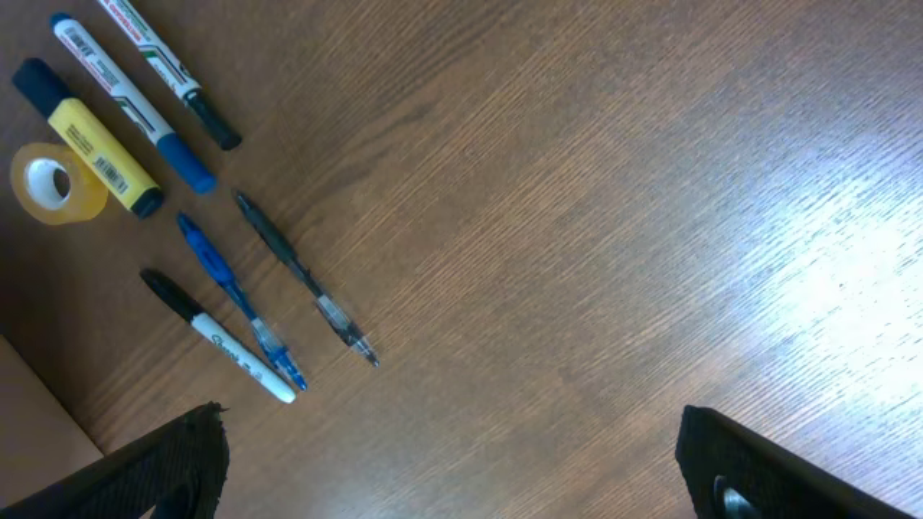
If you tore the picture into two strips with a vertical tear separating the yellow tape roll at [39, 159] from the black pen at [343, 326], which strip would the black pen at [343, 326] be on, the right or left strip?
right
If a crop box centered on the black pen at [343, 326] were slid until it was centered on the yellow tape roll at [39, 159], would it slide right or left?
left
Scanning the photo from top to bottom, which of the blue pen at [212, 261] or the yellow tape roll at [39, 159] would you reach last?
the blue pen
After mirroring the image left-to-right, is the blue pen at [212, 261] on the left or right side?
right
